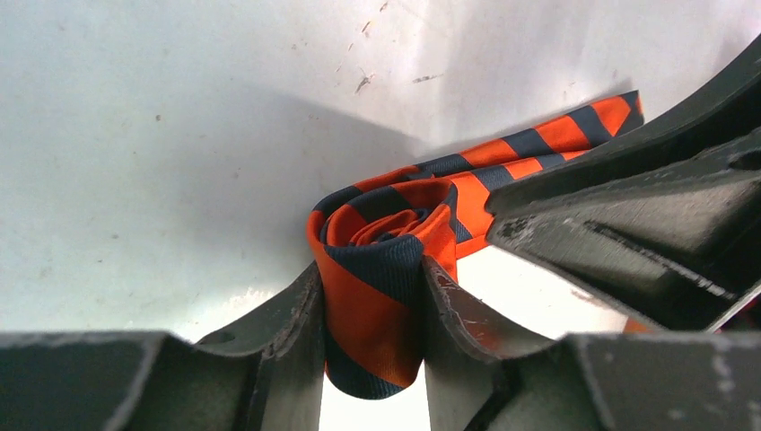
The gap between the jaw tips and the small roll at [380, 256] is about 4 cm.
